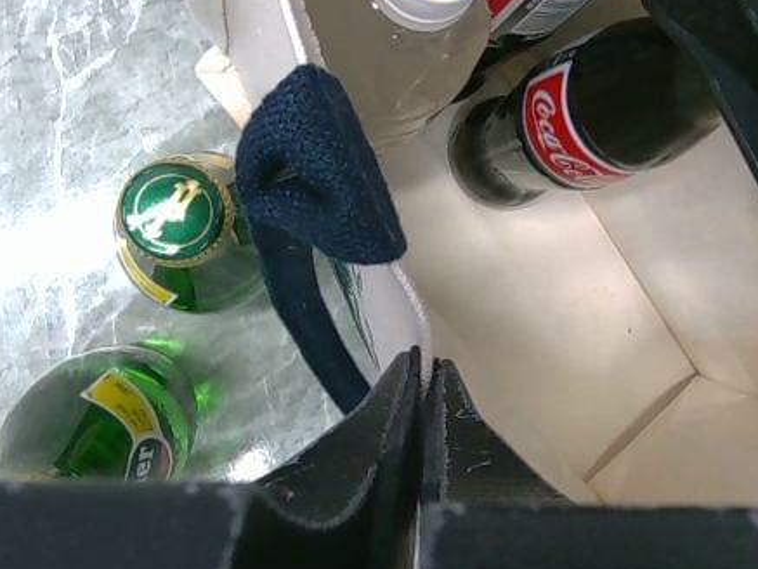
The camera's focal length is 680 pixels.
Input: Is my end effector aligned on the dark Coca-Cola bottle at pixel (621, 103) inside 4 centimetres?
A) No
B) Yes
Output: A
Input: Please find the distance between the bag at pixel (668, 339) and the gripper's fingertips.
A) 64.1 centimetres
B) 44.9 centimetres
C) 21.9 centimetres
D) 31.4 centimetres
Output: D
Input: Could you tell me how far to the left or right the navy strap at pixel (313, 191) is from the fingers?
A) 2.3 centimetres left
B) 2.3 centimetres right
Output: A
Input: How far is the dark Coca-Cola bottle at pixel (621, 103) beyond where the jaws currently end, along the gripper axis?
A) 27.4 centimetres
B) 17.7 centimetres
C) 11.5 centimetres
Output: C
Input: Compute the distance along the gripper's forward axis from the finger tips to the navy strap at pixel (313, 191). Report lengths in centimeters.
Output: 2.0 centimetres
